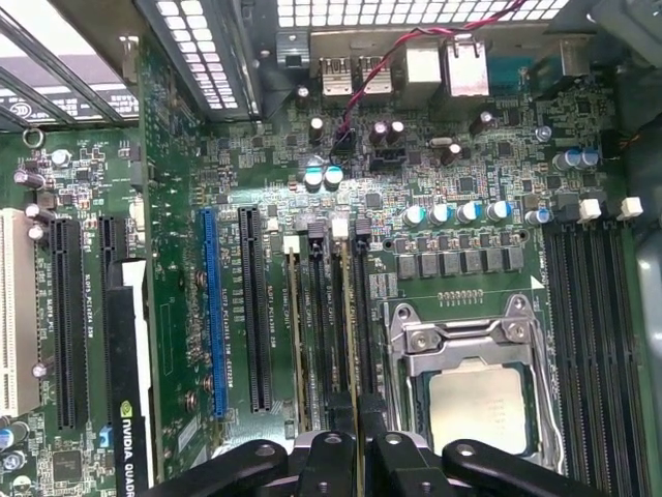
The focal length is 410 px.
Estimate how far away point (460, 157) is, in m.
0.20
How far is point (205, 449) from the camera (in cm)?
15.5
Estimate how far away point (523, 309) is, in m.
0.19
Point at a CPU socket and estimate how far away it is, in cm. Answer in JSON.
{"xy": [476, 405], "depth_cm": 18.3}
